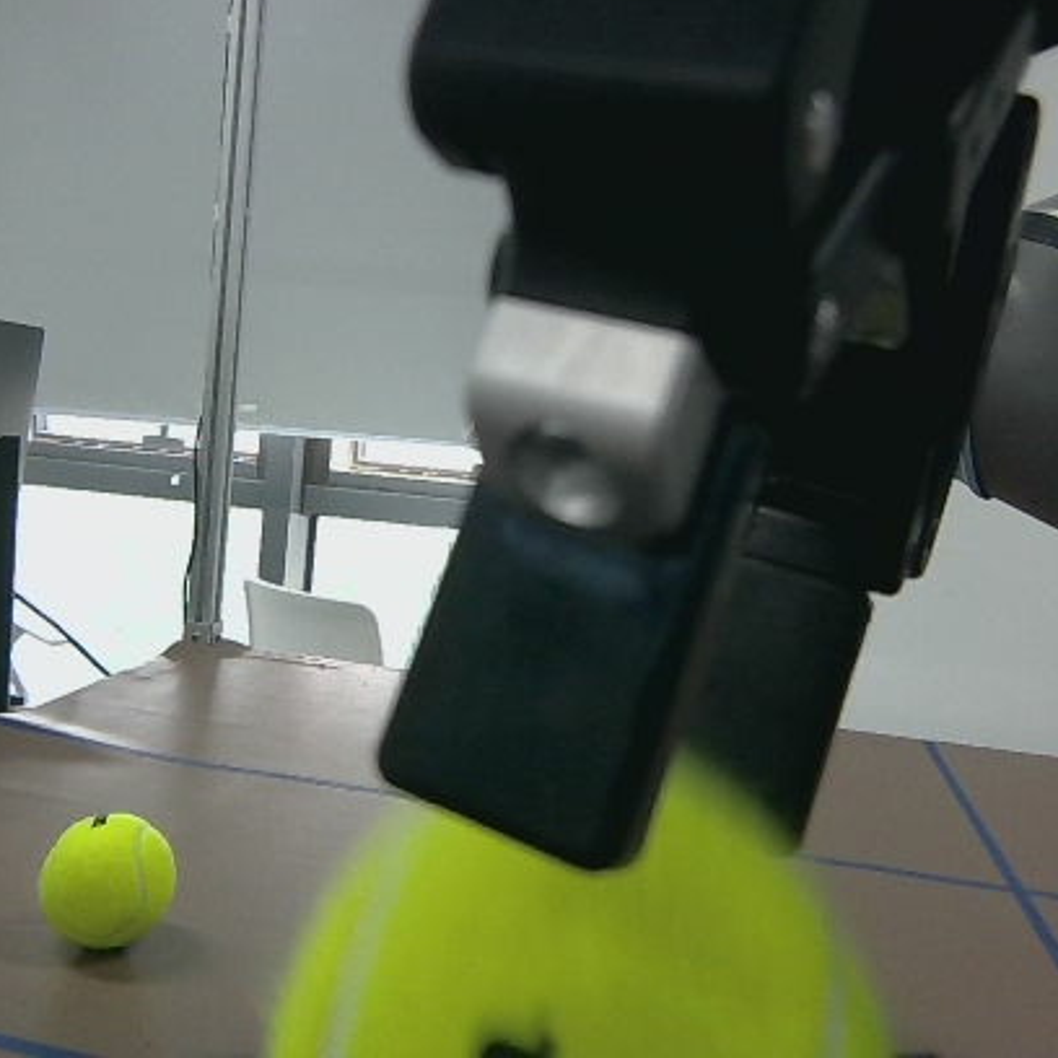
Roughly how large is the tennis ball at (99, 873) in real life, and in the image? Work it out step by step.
Real size ≈ 6.6 cm
Edges: (61, 835), (151, 925)
Size in the image = √((151 − 61)² + (925 − 835)²) = 127 px
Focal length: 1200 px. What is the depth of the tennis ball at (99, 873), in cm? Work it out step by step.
Depth = focal length × real size ÷ size in the image = 1200 × 6.6 ÷ 127 = 62.4 cm
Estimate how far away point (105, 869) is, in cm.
61.4
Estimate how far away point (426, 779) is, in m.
0.10
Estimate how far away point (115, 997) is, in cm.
58.3
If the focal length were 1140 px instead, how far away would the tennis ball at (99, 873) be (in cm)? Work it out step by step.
Depth = focal length × real size ÷ size in the image = 1140 × 6.6 ÷ 127 = 59.2 cm
